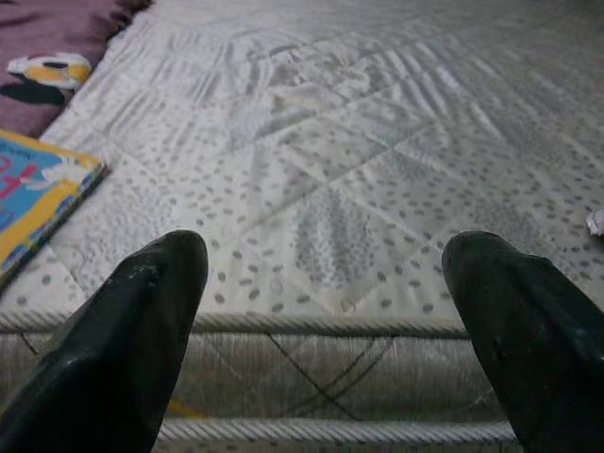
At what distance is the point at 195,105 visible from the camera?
0.447m

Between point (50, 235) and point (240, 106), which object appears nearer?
point (50, 235)

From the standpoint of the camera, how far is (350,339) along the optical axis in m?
0.236

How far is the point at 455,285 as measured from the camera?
9.7 cm

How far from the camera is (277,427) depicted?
0.800 feet

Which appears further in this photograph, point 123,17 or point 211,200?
point 123,17

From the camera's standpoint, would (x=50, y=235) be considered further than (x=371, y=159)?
No

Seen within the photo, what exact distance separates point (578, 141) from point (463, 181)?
187 millimetres

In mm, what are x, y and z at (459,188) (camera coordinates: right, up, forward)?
(140, 35, 348)

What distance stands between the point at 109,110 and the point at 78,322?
437 millimetres

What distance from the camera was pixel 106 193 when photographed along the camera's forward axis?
31.9 centimetres

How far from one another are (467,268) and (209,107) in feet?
1.359

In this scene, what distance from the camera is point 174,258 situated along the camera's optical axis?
0.082 meters

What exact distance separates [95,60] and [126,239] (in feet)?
1.228

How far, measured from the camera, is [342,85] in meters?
0.512

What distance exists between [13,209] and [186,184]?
0.409ft

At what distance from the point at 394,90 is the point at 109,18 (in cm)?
47.6

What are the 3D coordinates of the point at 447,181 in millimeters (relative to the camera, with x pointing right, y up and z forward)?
(132, 42, 355)

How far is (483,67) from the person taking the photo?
23.78 inches

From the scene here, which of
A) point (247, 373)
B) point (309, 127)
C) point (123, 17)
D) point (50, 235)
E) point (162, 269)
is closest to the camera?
point (162, 269)

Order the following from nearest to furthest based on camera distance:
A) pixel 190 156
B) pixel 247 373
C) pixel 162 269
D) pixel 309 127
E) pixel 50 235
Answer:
pixel 162 269, pixel 247 373, pixel 50 235, pixel 190 156, pixel 309 127

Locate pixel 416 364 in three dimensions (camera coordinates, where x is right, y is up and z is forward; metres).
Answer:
(0.068, -0.084, 0.235)

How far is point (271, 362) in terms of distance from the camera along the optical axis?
231 mm
